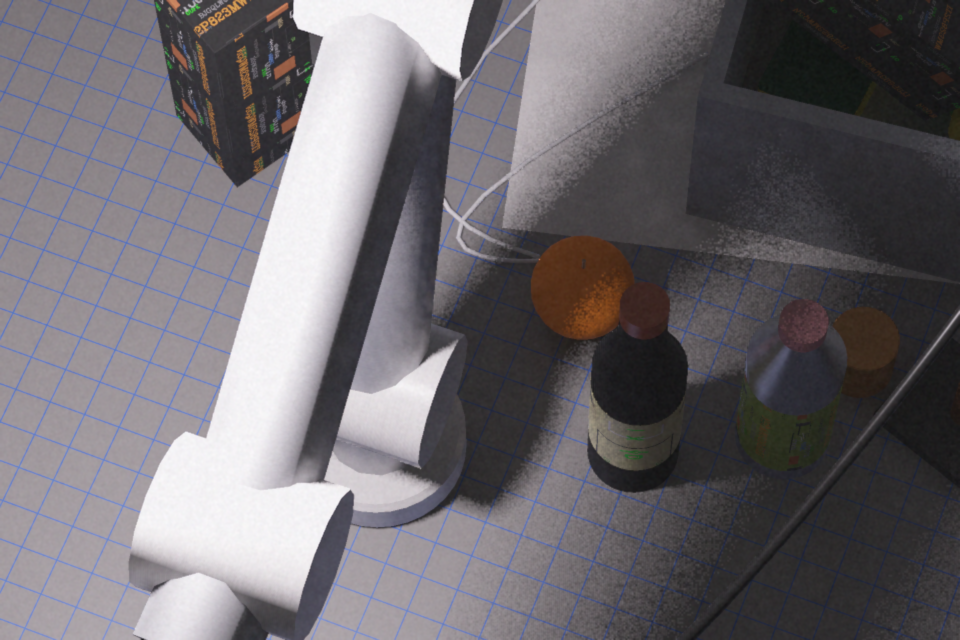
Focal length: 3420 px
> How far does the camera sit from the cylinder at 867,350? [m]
2.21 m
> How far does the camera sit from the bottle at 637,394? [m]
2.09 m
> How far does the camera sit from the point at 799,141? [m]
2.17 m
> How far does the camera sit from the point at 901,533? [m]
2.21 m
